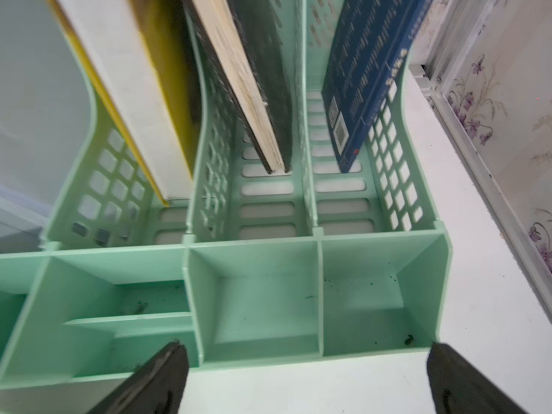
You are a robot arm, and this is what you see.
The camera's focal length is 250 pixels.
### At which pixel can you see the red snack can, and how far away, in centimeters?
I can't answer that: there isn't a red snack can in the photo.

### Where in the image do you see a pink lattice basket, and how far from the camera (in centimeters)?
I can't see the pink lattice basket here.

